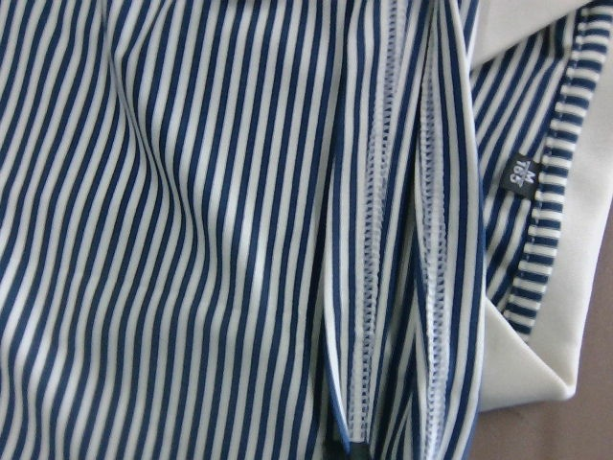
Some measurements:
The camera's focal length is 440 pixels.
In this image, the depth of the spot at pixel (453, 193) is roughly 15.7 centimeters.
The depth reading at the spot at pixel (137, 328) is 16.7 centimeters.
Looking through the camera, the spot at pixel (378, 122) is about 16.2 centimeters away.
